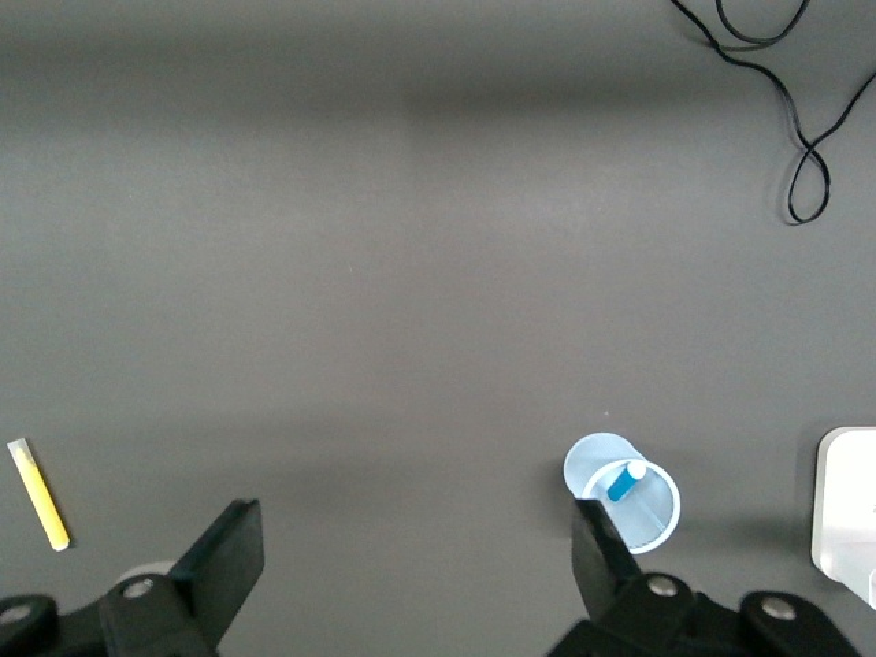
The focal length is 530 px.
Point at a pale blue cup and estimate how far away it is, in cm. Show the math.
Pixel: (656, 518)
Edge pixels: (577, 442), (671, 534)
Size in pixels = √((671 − 577)² + (534 − 442)²) = 132 px
Real size ≈ 12.6 cm
Distance = focal length × real size / size in pixels = 530 × 12.6 / 132 = 50.6 cm
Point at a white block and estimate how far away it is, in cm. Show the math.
Pixel: (850, 513)
Edge pixels: (843, 427), (843, 585)
Size in pixels = 585 − 427 = 158 px
Real size ≈ 16.3 cm
Distance = focal length × real size / size in pixels = 530 × 16.3 / 158 = 54.7 cm
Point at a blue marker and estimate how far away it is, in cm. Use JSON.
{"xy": [623, 482], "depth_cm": 48.2}
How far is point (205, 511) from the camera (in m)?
0.586
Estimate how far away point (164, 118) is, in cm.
53.3
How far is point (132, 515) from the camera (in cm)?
58.8
